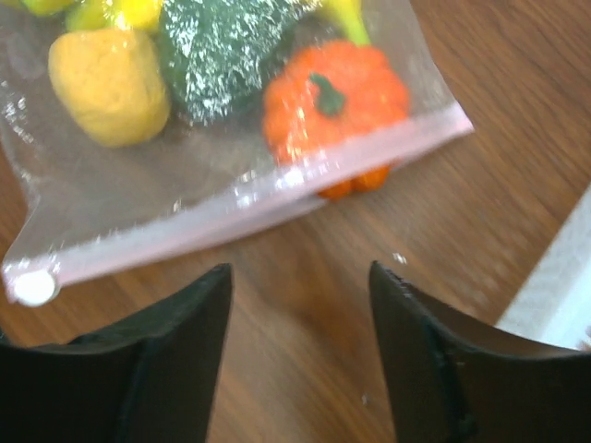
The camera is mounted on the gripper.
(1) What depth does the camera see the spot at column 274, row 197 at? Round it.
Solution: 16 cm.
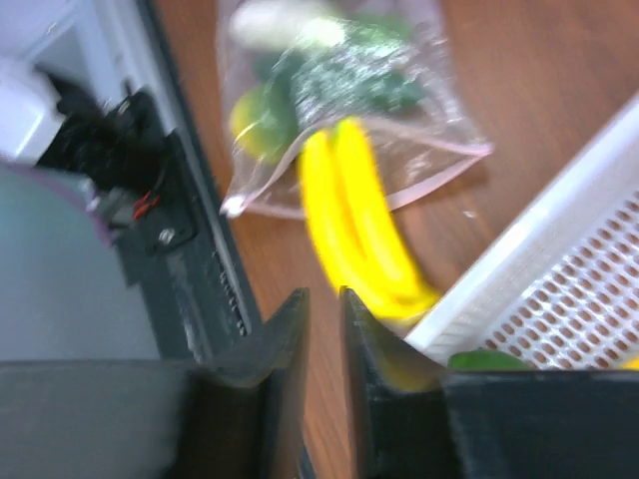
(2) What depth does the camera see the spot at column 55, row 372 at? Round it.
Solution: 3 cm.
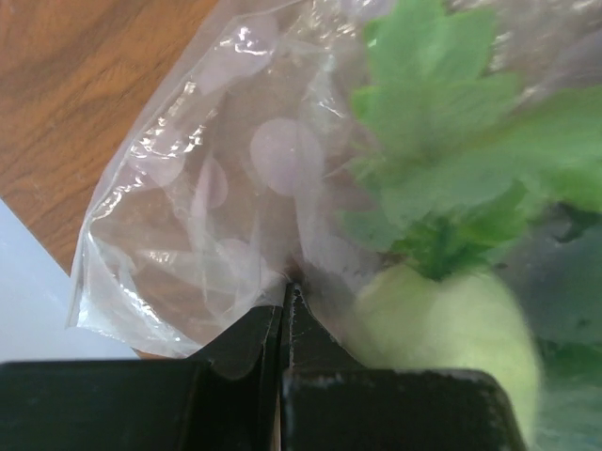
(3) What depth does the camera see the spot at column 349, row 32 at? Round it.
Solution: 9 cm.
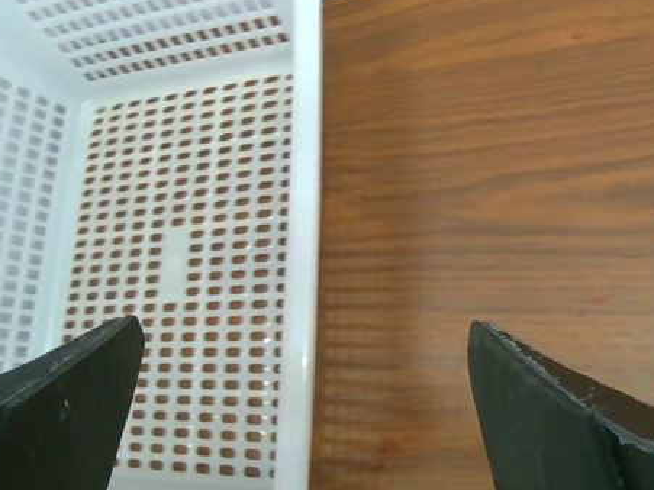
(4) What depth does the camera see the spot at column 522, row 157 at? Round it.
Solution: 31 cm.
